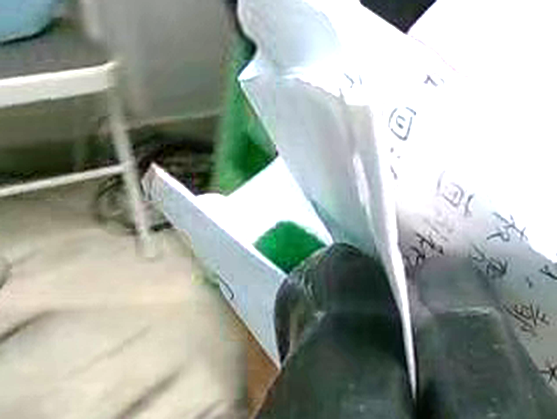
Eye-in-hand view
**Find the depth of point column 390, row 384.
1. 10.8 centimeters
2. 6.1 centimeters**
2

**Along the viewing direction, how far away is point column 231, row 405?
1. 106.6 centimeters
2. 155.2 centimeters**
1

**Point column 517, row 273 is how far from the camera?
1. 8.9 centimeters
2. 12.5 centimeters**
1

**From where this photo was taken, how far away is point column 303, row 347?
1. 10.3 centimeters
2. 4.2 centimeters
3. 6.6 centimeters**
3

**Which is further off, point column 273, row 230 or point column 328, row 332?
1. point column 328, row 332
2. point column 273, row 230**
2

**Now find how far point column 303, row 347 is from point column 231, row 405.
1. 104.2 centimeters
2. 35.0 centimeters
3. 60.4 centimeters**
1

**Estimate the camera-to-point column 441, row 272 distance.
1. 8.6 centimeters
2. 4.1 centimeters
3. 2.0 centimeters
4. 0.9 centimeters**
1

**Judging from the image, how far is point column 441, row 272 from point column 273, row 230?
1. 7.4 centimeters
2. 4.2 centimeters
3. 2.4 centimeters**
2

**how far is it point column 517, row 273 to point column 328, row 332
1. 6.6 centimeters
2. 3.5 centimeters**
2

